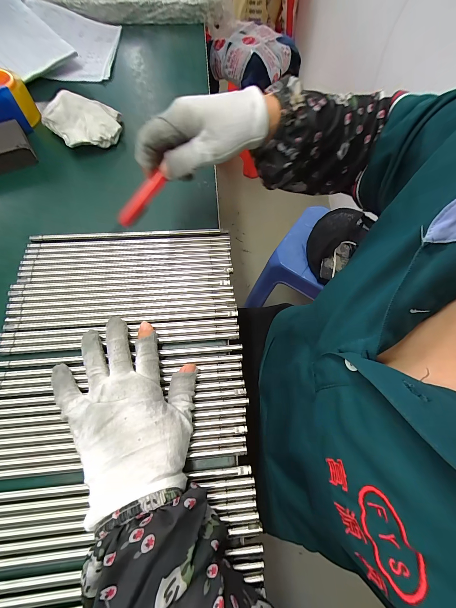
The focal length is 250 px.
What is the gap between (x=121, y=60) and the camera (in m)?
0.487

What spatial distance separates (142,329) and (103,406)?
0.256 feet

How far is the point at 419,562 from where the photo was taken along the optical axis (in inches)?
4.92

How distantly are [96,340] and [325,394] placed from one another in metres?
0.216

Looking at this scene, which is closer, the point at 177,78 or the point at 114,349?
the point at 114,349

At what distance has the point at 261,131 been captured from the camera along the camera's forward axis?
23.5 cm

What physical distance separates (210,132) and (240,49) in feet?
3.717

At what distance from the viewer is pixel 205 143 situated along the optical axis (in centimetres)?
22.0

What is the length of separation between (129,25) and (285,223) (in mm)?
859

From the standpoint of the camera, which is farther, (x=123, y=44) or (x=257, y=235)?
(x=257, y=235)

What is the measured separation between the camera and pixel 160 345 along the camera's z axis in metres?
0.265

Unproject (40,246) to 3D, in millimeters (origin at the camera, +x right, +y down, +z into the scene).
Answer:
(-227, -70, 304)

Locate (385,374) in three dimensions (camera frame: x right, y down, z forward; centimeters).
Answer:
(8.9, 3.9, 14.1)

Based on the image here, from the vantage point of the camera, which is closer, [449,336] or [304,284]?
[449,336]

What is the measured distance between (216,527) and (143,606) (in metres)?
0.059

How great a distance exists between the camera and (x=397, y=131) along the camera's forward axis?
244mm

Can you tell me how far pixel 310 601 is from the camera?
78.1 cm

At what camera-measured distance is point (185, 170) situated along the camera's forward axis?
0.236 meters

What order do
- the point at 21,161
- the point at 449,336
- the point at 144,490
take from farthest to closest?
1. the point at 21,161
2. the point at 144,490
3. the point at 449,336

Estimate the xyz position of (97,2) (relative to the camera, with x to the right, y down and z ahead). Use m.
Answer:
(-0.263, -0.606, 0.504)

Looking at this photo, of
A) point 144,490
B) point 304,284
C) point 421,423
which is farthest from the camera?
point 304,284

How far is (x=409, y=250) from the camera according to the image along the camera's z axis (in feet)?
0.567

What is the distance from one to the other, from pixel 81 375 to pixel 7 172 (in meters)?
0.326
